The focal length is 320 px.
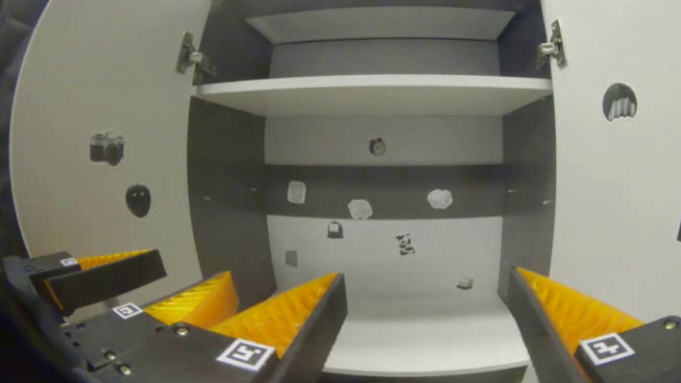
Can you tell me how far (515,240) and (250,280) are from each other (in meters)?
0.549

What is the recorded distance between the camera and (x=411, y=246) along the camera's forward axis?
665 millimetres

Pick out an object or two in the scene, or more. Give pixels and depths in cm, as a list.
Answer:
- shelf (375,93): 40.0 cm
- stickered back panel (384,247): 67.9 cm

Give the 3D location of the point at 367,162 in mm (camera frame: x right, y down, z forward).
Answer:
(57, -70, 657)

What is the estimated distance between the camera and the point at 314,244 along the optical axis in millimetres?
713

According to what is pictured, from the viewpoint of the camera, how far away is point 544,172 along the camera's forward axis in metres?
0.364

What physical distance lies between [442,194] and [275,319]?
0.578 meters

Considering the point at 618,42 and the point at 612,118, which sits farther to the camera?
the point at 612,118

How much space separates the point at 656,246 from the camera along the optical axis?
0.132 metres

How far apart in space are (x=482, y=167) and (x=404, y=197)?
18.4cm

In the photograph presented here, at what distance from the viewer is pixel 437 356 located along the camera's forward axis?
48.4cm

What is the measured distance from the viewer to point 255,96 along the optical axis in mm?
427

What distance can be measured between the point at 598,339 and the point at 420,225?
606mm

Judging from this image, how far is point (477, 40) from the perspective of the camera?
22.01 inches

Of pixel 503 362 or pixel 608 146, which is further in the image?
pixel 503 362

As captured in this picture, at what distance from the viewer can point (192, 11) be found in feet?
1.093

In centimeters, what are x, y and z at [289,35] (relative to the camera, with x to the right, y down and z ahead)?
(-13.4, -37.5, 59.6)
